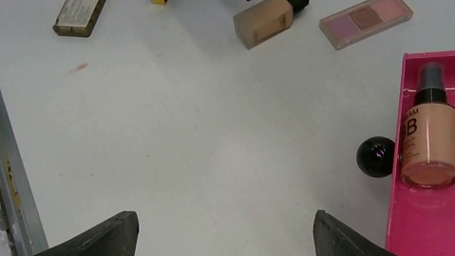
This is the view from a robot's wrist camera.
- the tan foundation bottle at column 431, row 144 depth value: 24.4 centimeters.
- the tan foundation bottle at column 431, row 144 horizontal offset from tool tip: 13.2 centimeters right.
